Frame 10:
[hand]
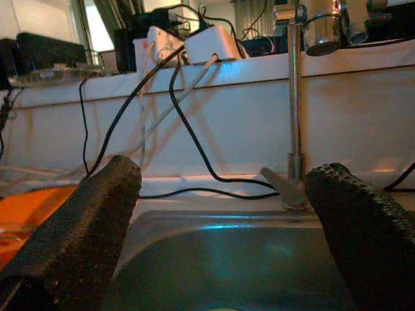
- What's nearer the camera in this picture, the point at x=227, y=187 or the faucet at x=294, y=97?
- The faucet at x=294, y=97.
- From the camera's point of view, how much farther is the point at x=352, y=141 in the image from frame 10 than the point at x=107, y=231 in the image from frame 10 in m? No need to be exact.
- 0.34 metres.
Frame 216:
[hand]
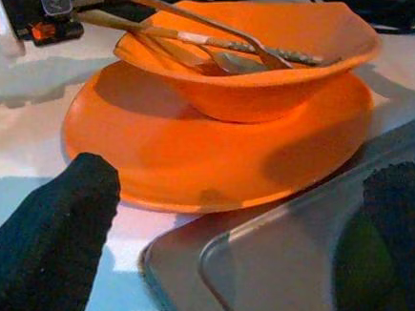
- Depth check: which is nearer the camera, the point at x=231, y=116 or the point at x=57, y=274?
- The point at x=57, y=274.
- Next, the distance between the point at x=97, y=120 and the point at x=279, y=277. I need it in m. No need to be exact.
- 0.17 metres.
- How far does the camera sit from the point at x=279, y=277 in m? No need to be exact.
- 0.17 metres.
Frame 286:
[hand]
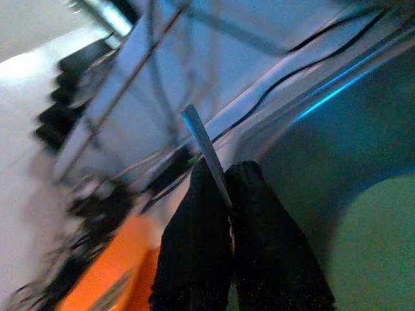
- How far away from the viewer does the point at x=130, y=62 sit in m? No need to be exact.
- 0.45 metres.
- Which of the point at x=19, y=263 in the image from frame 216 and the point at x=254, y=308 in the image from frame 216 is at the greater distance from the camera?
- The point at x=254, y=308 in the image from frame 216.
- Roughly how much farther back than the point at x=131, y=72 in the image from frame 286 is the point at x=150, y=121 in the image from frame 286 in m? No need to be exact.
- 0.08 metres.
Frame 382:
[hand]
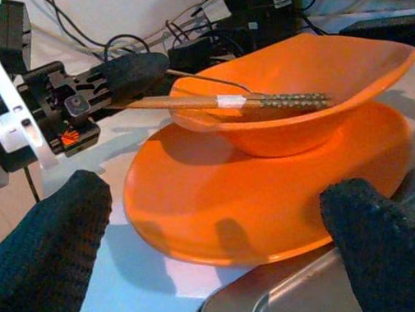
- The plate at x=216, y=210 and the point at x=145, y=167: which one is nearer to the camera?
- The plate at x=216, y=210.
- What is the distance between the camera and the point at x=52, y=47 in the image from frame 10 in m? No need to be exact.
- 0.57 metres.
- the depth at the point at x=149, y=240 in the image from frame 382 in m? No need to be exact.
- 0.21 metres.
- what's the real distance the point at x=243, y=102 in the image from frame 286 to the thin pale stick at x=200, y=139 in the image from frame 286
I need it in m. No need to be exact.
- 0.39 metres.
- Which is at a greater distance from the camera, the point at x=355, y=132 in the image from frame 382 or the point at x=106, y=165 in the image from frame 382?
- The point at x=106, y=165 in the image from frame 382.
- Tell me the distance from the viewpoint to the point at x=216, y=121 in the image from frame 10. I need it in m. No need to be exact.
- 0.45 metres.
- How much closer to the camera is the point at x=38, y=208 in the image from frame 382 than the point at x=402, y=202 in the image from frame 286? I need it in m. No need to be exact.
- 0.23 metres.
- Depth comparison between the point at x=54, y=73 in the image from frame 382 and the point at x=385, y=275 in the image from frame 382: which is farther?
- The point at x=54, y=73 in the image from frame 382.
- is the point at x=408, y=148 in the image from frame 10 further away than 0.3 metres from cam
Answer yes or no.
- Yes.
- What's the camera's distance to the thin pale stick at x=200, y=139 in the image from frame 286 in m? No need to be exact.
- 0.08 metres.
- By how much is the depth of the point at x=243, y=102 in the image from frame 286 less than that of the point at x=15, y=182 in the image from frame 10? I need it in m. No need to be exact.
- 0.12 metres.
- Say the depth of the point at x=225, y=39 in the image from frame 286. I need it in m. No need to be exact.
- 0.39 metres.
